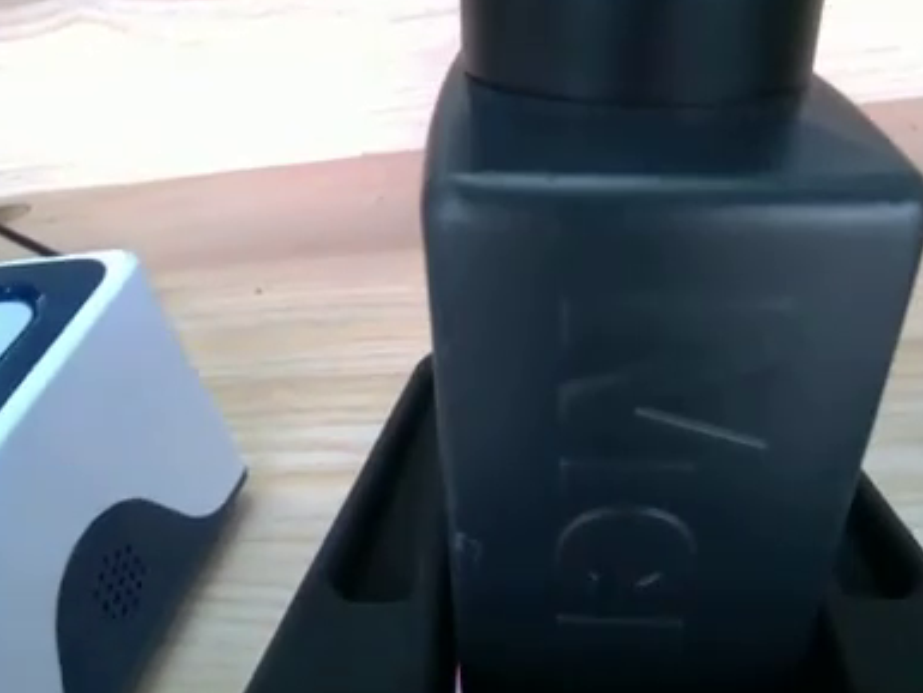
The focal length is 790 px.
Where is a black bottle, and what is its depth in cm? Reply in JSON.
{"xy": [674, 205], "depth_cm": 5.4}
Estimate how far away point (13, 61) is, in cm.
42.8
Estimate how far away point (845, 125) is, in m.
0.06
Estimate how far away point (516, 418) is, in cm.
6.4
